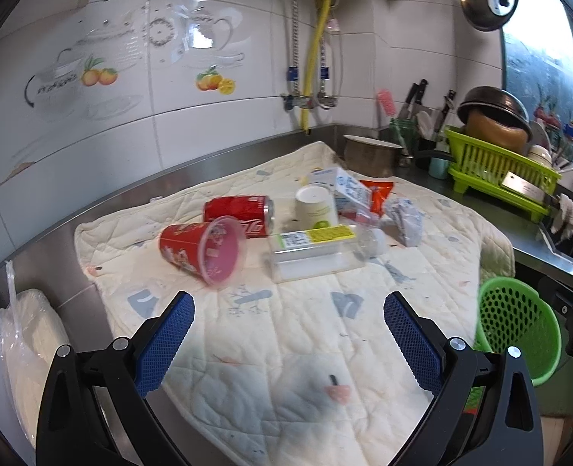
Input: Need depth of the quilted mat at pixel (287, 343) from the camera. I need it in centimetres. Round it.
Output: 23 centimetres
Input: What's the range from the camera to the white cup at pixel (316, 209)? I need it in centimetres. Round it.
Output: 32 centimetres
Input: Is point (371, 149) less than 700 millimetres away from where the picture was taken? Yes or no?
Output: yes
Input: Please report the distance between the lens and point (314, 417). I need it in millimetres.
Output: 158 millimetres
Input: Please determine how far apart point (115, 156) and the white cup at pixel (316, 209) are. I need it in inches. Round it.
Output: 13 inches
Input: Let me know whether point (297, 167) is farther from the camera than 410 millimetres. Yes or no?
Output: yes
